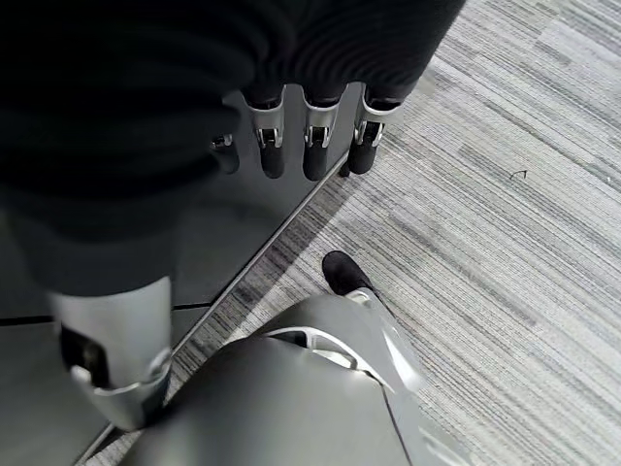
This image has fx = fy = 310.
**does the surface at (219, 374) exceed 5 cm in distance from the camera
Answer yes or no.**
Yes.

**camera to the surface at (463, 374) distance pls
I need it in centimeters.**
Depth: 53.7 cm.

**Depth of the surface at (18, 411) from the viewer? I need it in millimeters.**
I'd estimate 174 mm.

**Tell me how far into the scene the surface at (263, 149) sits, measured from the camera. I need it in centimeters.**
I'd estimate 15.5 cm.

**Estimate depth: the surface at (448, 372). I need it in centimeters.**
54.0 cm, roughly.

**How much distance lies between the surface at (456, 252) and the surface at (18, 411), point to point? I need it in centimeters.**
It's about 62.6 cm.

